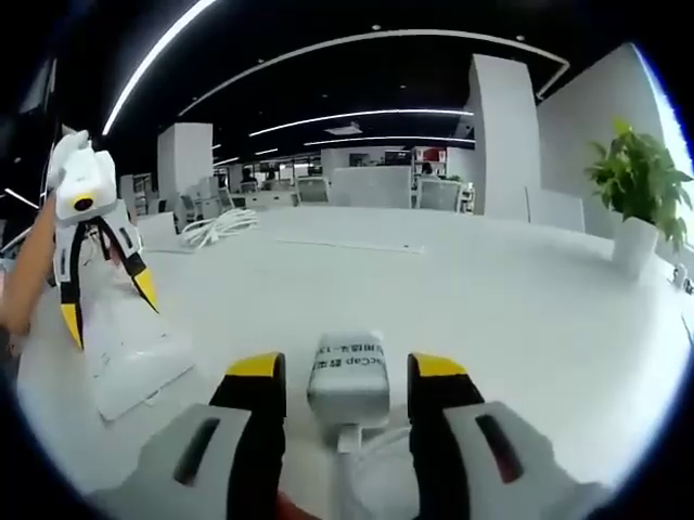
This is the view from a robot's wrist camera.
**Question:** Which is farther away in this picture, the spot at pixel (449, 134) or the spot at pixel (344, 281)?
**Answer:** spot at pixel (449, 134)

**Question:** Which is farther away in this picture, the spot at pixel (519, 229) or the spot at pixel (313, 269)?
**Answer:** spot at pixel (519, 229)

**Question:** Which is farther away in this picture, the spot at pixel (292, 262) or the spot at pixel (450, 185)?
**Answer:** spot at pixel (450, 185)

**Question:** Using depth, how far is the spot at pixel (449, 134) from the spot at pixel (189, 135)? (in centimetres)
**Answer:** 534.3

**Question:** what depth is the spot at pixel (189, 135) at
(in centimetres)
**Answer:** 318.2

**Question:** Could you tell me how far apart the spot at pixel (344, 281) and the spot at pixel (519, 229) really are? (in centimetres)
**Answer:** 63.2

